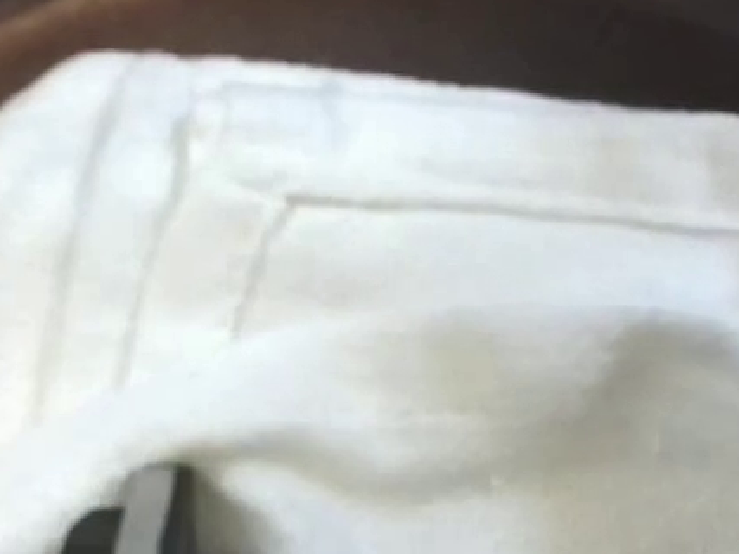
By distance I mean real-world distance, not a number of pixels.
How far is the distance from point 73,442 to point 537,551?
5.8 cm

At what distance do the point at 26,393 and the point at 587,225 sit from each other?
0.073 meters

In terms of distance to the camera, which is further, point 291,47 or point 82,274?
point 291,47

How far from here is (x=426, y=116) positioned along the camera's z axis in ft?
0.538

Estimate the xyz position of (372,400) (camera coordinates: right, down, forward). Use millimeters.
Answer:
(0, 15, 153)

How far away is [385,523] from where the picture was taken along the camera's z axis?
0.154 m

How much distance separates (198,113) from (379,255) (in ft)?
0.096

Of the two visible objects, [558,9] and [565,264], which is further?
[558,9]

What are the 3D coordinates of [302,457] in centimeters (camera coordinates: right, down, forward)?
(-0.8, 2.2, 15.2)

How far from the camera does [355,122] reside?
16.2 cm

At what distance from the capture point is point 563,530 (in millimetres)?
156

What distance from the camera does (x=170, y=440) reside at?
0.492 ft

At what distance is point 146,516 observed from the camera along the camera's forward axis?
0.137 metres

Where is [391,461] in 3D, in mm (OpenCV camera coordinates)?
(3, 22, 153)

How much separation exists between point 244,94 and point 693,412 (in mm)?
68

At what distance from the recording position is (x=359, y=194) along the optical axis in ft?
0.522

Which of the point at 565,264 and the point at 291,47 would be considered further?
the point at 291,47

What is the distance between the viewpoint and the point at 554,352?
0.153 m

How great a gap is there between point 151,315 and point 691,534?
7.2 cm

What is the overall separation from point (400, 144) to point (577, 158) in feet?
0.074

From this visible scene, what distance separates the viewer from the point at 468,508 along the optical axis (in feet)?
0.512
